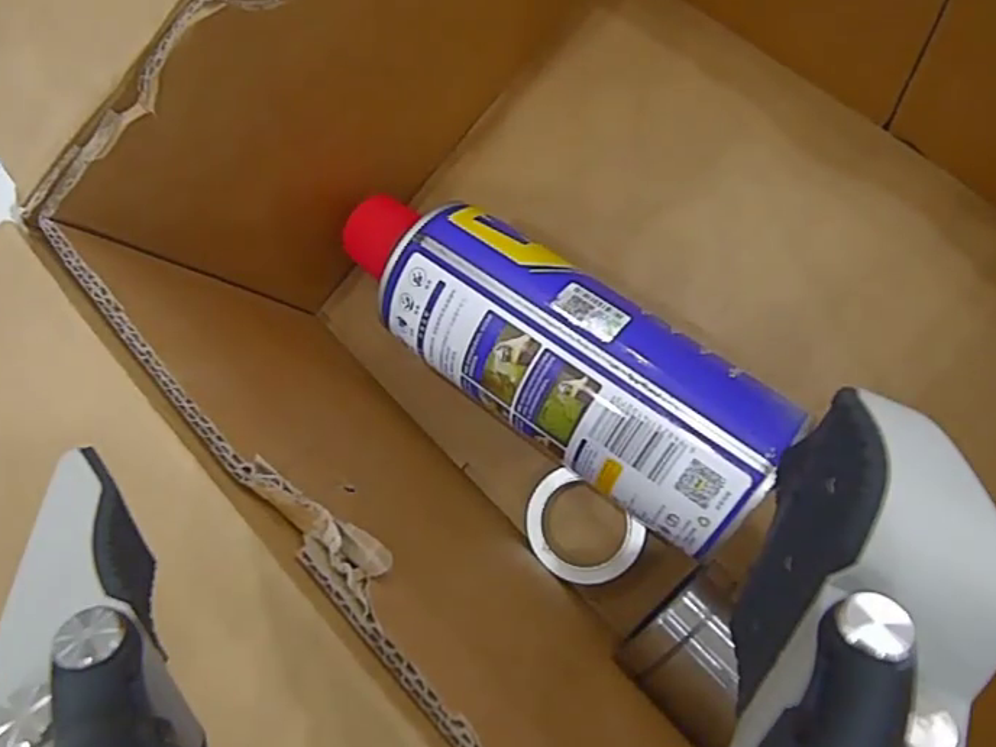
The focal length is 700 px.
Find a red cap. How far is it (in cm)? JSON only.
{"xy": [378, 220], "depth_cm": 28.3}
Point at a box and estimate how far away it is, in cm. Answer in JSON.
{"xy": [912, 61], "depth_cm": 21.4}
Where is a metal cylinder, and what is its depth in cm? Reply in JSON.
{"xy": [681, 656], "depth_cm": 22.9}
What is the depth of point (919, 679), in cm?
7.4
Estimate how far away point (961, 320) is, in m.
0.248
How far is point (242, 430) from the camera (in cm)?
18.7
